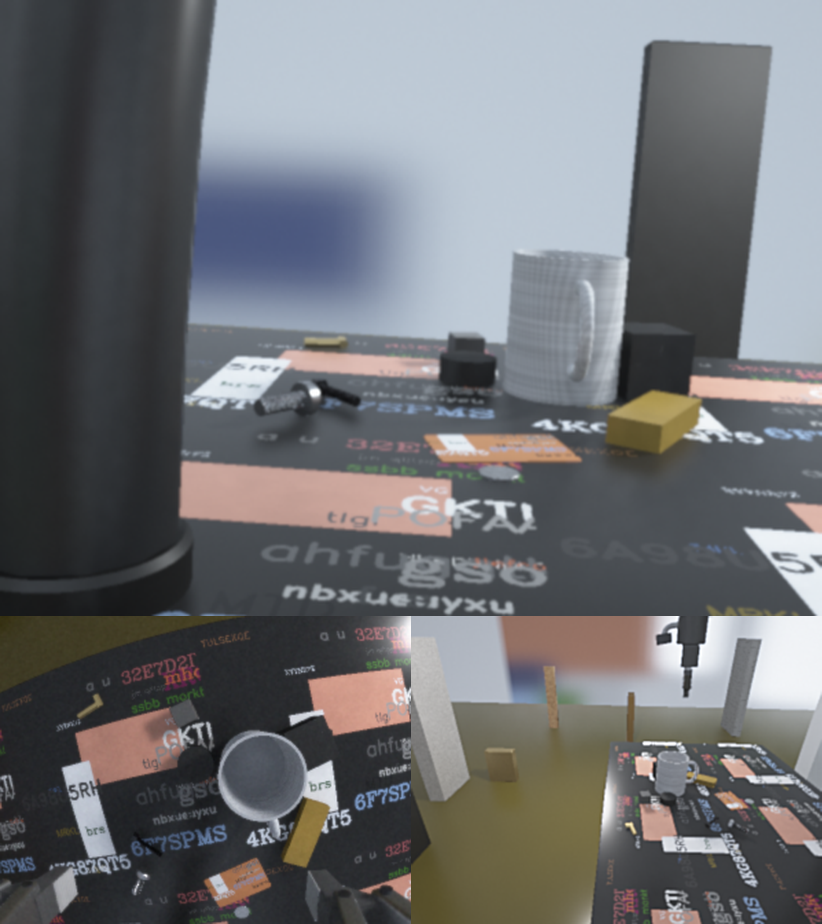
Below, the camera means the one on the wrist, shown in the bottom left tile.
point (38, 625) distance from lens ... 1139 millimeters
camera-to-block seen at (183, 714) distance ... 374 millimeters
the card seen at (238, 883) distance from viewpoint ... 429 millimeters
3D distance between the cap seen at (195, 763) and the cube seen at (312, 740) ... 146 millimeters
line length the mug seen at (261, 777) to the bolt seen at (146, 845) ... 186 millimeters
